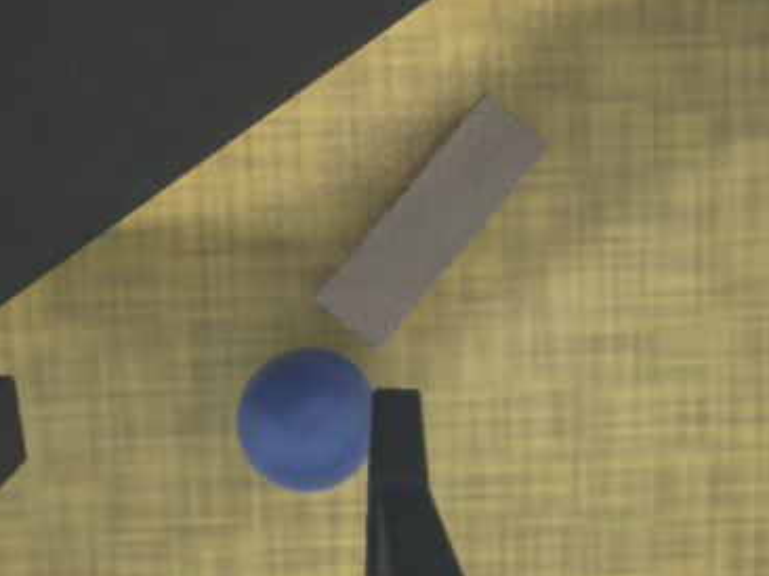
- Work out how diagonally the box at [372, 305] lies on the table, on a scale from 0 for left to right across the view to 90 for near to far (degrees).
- 50 degrees.
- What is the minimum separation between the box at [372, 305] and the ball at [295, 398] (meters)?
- 0.007 m.
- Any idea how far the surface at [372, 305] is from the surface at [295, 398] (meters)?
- 0.036 m.
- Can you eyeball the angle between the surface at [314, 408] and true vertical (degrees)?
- 68 degrees.
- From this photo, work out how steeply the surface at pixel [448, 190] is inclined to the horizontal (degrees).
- 0 degrees.
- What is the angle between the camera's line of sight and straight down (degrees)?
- 4 degrees.
